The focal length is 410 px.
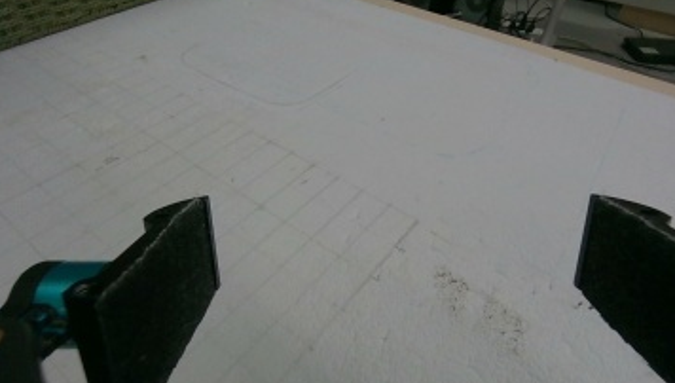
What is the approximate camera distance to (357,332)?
0.606 feet

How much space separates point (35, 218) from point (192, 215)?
0.200 metres

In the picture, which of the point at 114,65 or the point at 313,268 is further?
the point at 114,65

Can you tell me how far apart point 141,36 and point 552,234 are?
39.5 cm

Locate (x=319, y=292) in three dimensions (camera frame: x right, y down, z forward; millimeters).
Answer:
(-9, 49, 200)

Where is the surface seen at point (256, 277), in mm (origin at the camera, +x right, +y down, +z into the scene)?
(-40, 43, 207)

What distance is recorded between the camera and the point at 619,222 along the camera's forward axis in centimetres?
8.3

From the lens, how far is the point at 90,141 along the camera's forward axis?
28.5 centimetres

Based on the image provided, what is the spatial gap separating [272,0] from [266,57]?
0.141m

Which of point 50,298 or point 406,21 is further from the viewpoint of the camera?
point 406,21

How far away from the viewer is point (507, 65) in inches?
14.67

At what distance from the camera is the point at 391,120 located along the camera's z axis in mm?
307

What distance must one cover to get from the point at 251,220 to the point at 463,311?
12.3 centimetres

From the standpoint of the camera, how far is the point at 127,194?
248 millimetres

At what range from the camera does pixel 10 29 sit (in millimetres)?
377

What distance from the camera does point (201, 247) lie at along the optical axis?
0.091 m

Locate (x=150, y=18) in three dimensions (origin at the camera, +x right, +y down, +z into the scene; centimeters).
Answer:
(-19.4, -18.1, 43.8)

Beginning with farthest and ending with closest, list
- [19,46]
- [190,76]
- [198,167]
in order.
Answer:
1. [19,46]
2. [190,76]
3. [198,167]

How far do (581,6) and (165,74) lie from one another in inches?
103.83

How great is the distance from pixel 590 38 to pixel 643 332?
2359 mm

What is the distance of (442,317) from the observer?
191 millimetres

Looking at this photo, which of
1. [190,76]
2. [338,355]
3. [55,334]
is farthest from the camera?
[190,76]

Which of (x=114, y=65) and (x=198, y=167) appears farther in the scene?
(x=114, y=65)
